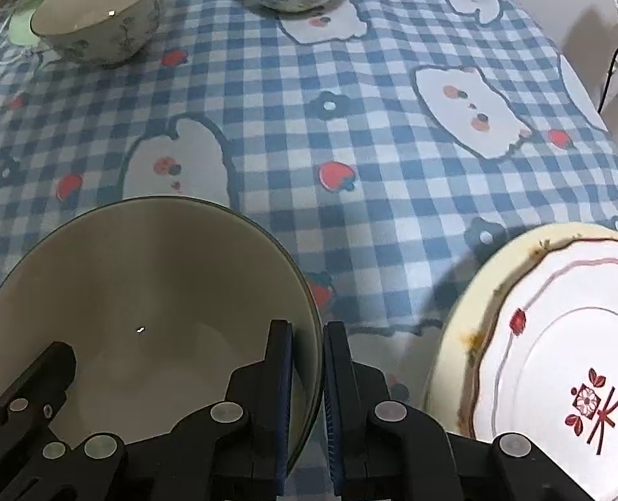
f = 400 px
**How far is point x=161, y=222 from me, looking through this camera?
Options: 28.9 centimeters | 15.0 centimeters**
15.0 centimeters

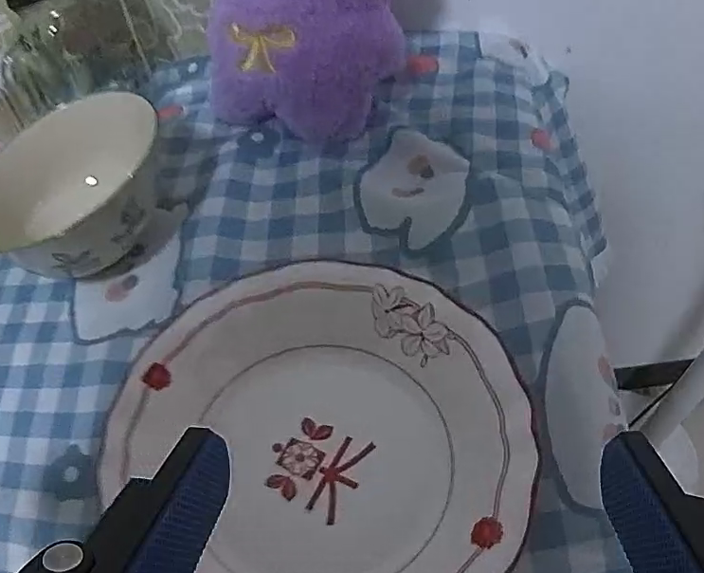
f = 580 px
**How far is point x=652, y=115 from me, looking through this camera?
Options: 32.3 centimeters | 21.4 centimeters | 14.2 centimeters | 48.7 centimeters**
48.7 centimeters

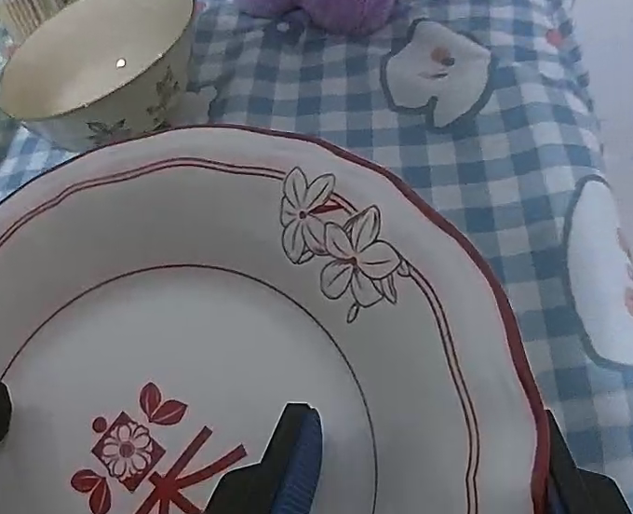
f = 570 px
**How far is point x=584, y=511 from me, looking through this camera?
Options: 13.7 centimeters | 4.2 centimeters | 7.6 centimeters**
7.6 centimeters

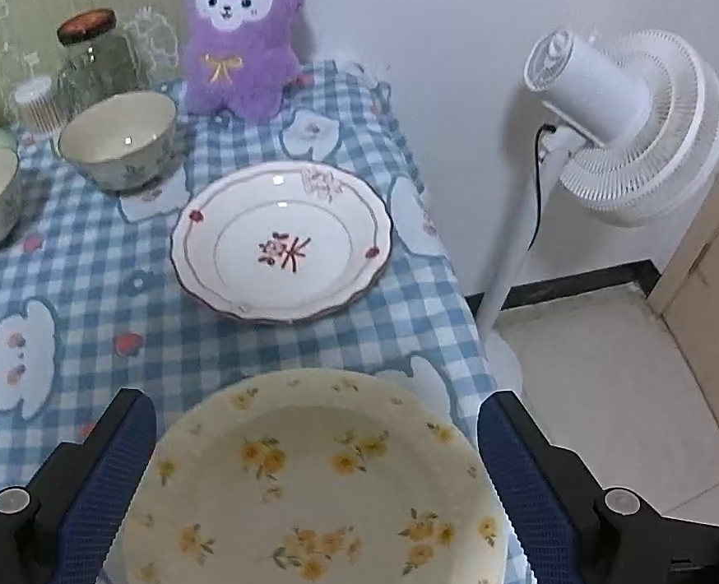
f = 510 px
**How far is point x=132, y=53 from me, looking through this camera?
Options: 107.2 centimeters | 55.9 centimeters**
55.9 centimeters

